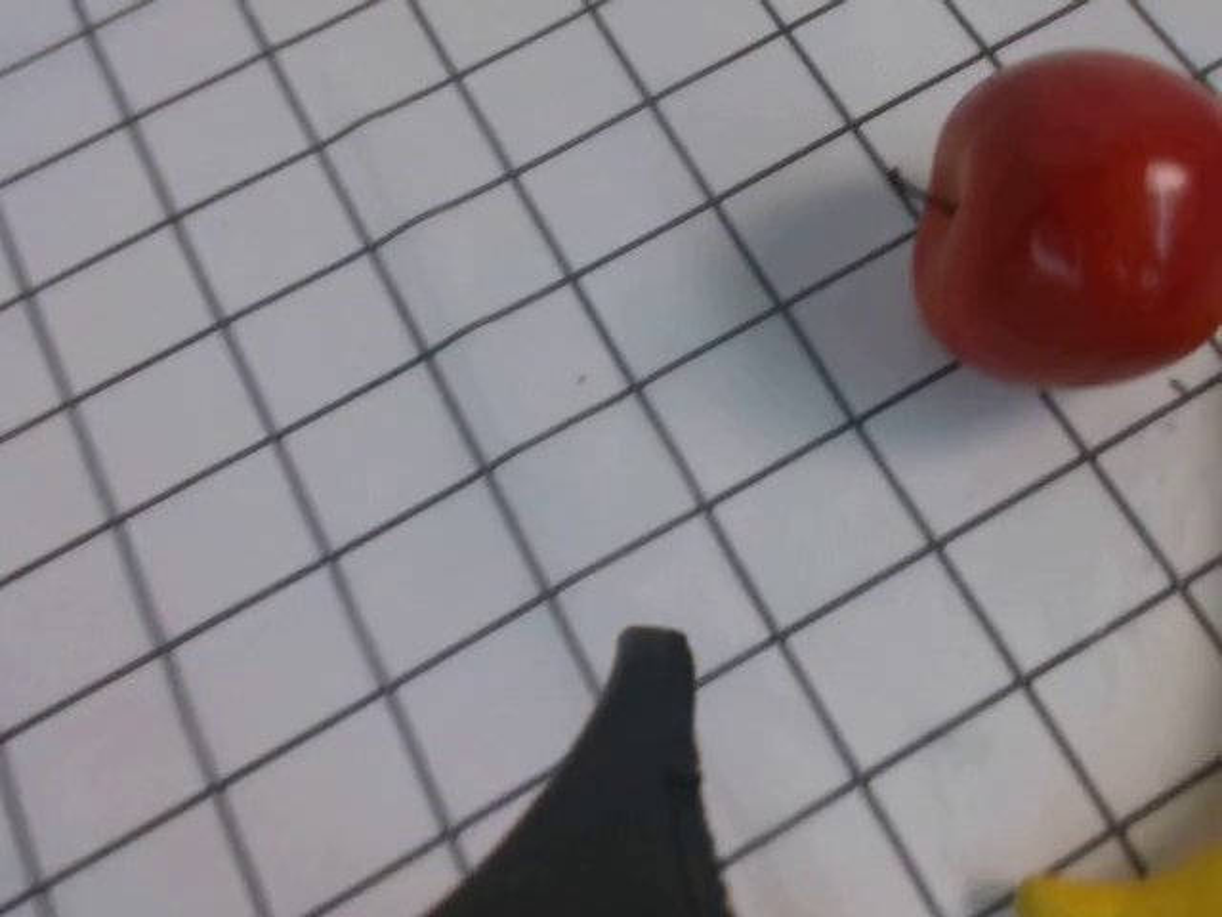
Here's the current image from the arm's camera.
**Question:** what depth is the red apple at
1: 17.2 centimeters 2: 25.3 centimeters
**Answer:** 2

